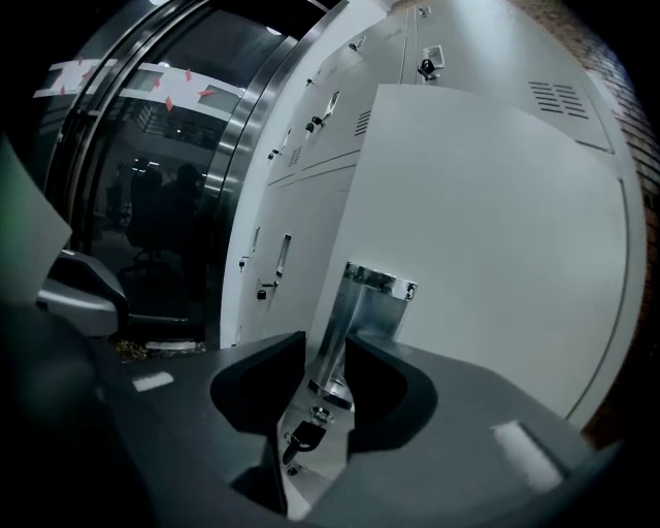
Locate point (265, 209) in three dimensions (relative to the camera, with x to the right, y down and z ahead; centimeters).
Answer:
(-24.2, -19.2, 54.5)

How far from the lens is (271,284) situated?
405 mm

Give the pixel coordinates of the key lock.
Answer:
(301, 442)

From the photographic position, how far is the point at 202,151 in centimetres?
53.4

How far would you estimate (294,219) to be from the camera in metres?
0.364

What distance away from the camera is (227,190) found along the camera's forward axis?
53.9 cm

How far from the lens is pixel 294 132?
19.28 inches

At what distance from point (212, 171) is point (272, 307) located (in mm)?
698

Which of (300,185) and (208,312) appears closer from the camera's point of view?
(300,185)

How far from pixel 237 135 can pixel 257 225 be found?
0.494 meters

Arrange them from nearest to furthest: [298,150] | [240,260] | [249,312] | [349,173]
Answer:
[349,173], [298,150], [249,312], [240,260]

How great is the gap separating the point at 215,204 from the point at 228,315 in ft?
1.692

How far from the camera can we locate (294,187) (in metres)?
0.395

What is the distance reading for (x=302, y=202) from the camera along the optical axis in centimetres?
34.8

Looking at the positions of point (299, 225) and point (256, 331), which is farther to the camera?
point (256, 331)

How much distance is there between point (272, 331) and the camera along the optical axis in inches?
14.50

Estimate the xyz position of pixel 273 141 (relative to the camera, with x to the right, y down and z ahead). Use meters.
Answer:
(-0.250, -0.531, 0.572)

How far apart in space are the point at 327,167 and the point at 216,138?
73.6 centimetres

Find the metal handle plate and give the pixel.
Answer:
[360, 309]
